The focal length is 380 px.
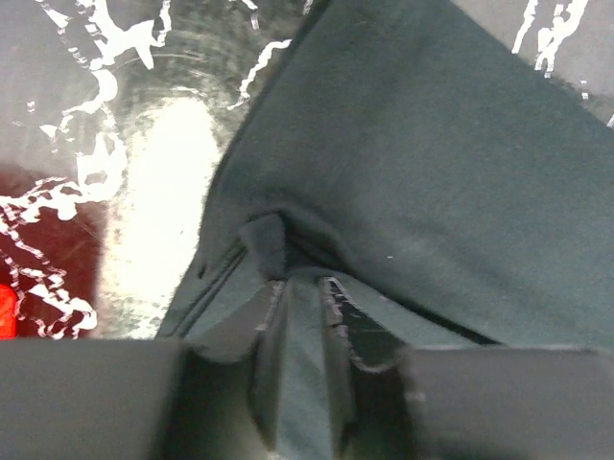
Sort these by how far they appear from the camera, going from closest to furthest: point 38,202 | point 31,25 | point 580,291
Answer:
point 31,25, point 38,202, point 580,291

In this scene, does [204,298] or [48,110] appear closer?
[48,110]

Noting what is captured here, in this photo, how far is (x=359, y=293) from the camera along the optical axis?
0.169 m

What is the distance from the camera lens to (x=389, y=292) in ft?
0.564

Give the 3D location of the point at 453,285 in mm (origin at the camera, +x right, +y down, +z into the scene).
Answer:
(66, 23, 170)

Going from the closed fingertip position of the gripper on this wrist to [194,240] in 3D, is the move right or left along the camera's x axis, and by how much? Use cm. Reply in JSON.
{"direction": "left", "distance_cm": 4.7}

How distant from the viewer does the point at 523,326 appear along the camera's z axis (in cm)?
18.2

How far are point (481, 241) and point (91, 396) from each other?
0.161 m

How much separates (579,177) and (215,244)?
6.10 inches

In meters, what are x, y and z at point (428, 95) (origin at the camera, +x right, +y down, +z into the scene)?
(0.045, -0.052, 0.139)

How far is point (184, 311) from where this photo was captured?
0.174 meters

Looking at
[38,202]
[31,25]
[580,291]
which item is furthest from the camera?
[580,291]

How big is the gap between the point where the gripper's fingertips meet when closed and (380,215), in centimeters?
4.2

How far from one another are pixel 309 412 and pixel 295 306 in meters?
0.068

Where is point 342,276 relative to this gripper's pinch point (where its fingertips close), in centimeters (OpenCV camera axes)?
(1.7, 0.0, 1.8)

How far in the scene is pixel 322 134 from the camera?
143mm

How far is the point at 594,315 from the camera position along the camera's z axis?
7.17 inches

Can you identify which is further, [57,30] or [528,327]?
[528,327]

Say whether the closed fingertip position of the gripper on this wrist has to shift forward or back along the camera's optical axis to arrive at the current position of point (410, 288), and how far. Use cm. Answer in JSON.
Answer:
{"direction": "forward", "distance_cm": 2.1}

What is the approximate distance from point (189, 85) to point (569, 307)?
19.7cm

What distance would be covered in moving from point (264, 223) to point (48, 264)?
98mm

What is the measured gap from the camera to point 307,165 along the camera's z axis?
14.7 centimetres

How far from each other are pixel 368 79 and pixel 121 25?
0.087 m

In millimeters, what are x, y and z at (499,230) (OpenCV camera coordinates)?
(83, -1, 161)

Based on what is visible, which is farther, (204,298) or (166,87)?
(204,298)

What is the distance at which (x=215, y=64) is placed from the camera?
133 millimetres

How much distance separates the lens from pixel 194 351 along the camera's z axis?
3.8 centimetres
